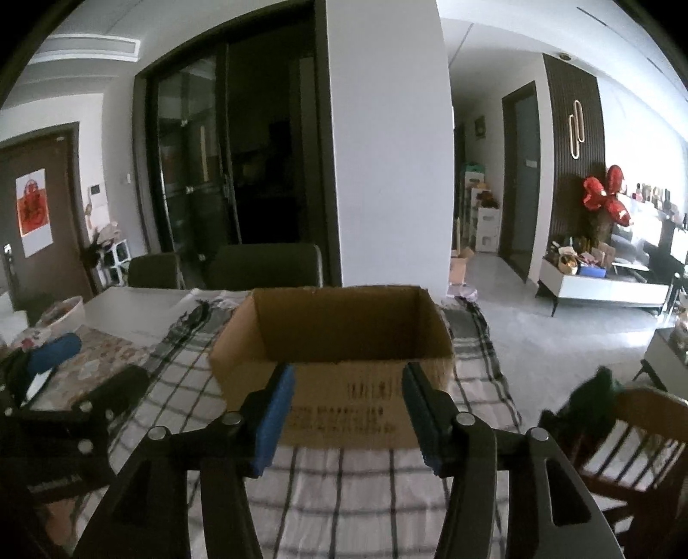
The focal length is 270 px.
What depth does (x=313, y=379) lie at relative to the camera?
21.9 centimetres

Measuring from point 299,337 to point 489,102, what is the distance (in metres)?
3.988

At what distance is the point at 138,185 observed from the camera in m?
1.385

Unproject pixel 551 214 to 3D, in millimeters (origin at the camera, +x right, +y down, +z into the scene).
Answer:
(1730, -699, 1692)

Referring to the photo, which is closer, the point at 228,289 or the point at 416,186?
the point at 228,289

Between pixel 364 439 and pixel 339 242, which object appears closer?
pixel 364 439

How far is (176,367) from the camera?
42.1 centimetres

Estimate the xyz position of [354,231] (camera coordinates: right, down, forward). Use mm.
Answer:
(32, -333, 1340)

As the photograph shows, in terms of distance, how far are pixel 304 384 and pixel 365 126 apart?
1250 millimetres

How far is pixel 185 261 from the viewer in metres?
1.766

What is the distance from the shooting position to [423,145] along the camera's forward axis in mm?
1091

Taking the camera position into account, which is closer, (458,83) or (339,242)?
(339,242)

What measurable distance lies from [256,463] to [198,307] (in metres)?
0.677

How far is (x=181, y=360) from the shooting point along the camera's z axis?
0.439 metres

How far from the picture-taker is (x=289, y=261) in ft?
2.368

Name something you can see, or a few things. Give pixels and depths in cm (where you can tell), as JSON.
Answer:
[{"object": "open brown cardboard box", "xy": [336, 344], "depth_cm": 37.5}, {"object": "wooden chair", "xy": [636, 434]}]

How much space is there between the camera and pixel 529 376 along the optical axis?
1.215 metres

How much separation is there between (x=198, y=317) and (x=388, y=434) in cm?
53.7
